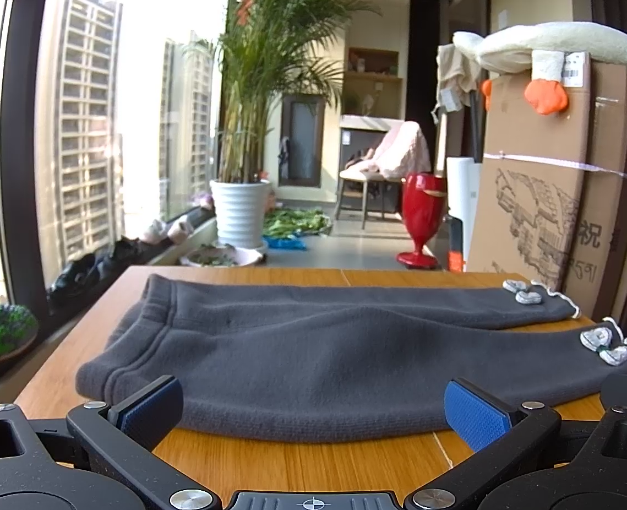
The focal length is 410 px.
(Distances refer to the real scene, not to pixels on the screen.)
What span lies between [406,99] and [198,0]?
2.33 meters

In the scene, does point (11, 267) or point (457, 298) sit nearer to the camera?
point (457, 298)

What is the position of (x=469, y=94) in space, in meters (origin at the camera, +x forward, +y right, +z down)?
(1.415, 0.593, -0.619)

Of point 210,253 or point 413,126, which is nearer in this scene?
point 210,253

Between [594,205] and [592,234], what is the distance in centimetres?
4.9

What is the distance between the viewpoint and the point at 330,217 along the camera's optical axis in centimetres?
343.0

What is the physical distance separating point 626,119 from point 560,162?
14.9 cm

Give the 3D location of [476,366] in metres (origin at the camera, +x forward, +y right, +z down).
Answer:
(0.279, 0.120, 0.080)

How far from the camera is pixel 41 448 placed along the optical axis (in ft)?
0.21

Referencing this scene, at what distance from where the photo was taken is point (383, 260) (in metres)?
2.36

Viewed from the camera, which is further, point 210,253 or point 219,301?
point 210,253

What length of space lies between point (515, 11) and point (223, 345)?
1703mm

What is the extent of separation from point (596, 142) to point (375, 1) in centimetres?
378.9

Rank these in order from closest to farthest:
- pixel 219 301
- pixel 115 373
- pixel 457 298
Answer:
1. pixel 115 373
2. pixel 219 301
3. pixel 457 298

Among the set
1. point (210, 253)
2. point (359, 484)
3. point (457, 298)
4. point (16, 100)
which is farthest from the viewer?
point (210, 253)

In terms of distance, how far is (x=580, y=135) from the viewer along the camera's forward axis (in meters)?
0.54

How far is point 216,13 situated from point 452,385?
2.70 m

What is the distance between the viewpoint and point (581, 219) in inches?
23.30

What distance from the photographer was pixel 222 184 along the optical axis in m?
1.99

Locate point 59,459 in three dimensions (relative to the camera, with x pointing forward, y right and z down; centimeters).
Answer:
(7.8, -6.2, 4.9)

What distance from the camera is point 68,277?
3.282 ft

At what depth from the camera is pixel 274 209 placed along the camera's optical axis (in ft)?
11.39

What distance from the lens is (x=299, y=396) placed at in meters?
0.24
